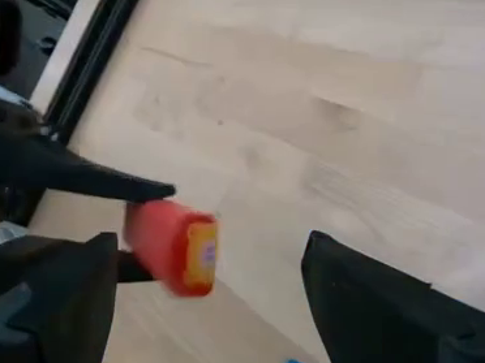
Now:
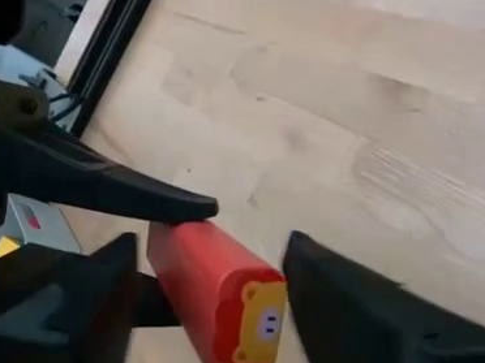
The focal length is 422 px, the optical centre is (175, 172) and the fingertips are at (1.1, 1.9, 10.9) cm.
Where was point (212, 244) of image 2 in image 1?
[168, 208]
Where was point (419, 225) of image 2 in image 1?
[357, 226]
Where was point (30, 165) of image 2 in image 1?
[34, 163]
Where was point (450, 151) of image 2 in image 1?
[380, 162]
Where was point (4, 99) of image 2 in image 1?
[10, 116]
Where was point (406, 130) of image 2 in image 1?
[344, 146]
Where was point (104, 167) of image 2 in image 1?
[89, 164]
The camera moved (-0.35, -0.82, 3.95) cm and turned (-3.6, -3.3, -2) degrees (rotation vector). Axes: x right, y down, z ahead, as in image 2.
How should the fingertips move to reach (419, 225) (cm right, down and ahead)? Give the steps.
Same point in image 1: (357, 226)
Lens distortion: small
Without the rotation = (357, 226) rotated by (3.6, 3.3, 2) degrees = (384, 207)
Disparity in x = 384 - 419 = -35 px
Pixels from centre = 384 - 175 = 209 px
Depth = (focal length × move right - pixels from centre × move ahead) / disparity = (422 × (-0.35) - 209 × 3.95) / (-35) = (-147.7 - 825.55) / (-35) = -973.25 / (-35) = 27.8 cm
Right of the camera = (x - centre x) × depth / focal length = (419 - 175) × 27.8 / 422 = 16.1 cm
Down from the camera = (y - centre y) × depth / focal length = (225 - 172) × 27.8 / 422 = 3.5 cm
From the fingertips = (right, down, depth) - fingertips = (16.1, 3.5, 27.8) - (1.1, 1.9, 10.9) = (15.0, 1.6, 16.9) cm
Between the fingers? no
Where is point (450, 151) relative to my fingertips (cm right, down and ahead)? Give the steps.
Same point in image 1: (380, 162)
Lens distortion: small
Without the rotation = (380, 162) rotated by (3.6, 3.3, 2) degrees = (412, 143)
Disparity in x = 412 - 450 = -38 px
Pixels from centre = 412 - 175 = 237 px
Depth = (focal length × move right - pixels from centre × move ahead) / disparity = (422 × (-0.35) - 237 × 3.95) / (-38) = (-147.7 - 936.15) / (-38) = -1083.85 / (-38) = 28.5 cm
Right of the camera ≈ 18.8 cm
Down from the camera ≈ -1.4 cm
From the fingertips = (right, down, depth) - fingertips = (18.8, -1.4, 28.5) - (1.1, 1.9, 10.9) = (17.7, -3.3, 17.6) cm
Between the fingers? no
